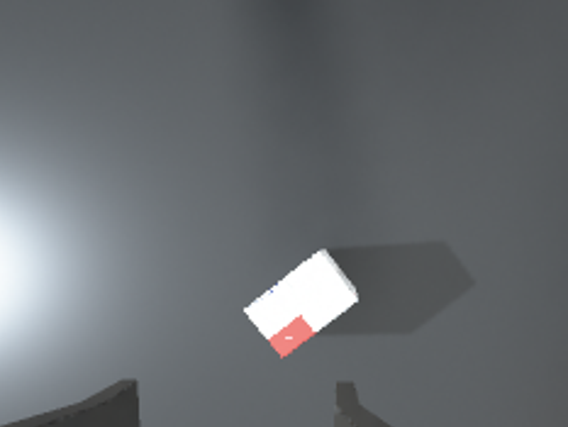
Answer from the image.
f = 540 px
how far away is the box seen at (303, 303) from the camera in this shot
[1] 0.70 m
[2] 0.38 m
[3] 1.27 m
[2]
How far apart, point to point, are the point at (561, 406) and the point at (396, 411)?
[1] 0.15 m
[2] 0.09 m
[1]
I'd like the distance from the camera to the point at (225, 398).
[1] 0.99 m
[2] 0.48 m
[2]
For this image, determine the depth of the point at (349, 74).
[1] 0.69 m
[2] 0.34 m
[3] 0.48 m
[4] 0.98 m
[3]
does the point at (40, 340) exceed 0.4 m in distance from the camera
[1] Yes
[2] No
[1]
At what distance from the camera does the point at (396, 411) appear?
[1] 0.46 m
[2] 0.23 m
[1]
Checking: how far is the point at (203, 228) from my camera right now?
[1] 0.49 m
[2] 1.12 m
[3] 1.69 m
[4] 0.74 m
[1]
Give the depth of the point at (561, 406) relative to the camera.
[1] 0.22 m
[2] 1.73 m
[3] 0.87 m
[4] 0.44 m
[4]
